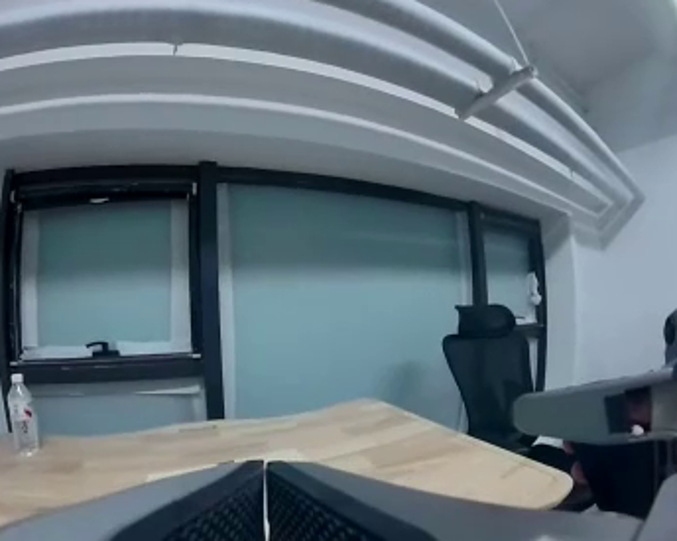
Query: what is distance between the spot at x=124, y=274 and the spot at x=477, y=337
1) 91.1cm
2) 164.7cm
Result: 2)
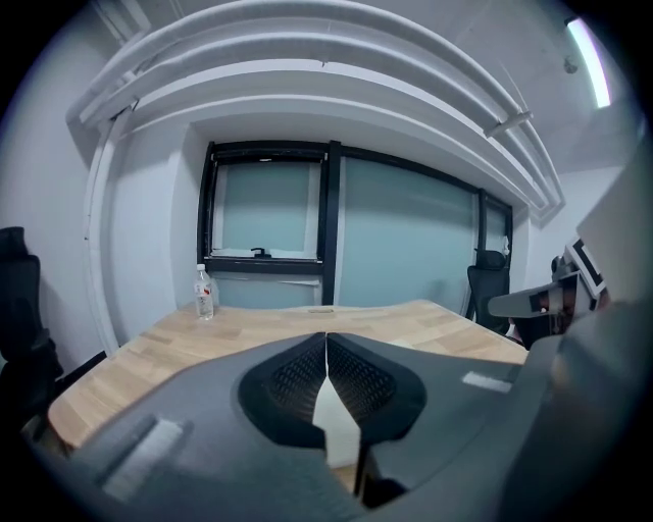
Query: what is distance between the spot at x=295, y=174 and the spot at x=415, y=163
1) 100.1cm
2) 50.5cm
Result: 1)
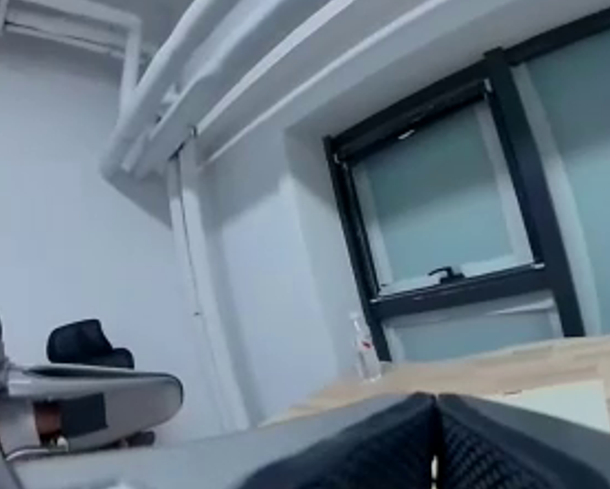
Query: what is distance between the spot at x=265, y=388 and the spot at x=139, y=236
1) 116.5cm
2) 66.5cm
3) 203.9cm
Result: 1)
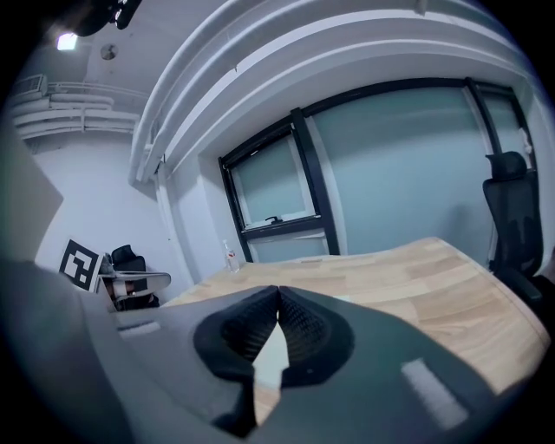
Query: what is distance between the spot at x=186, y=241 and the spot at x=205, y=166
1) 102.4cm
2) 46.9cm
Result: 1)
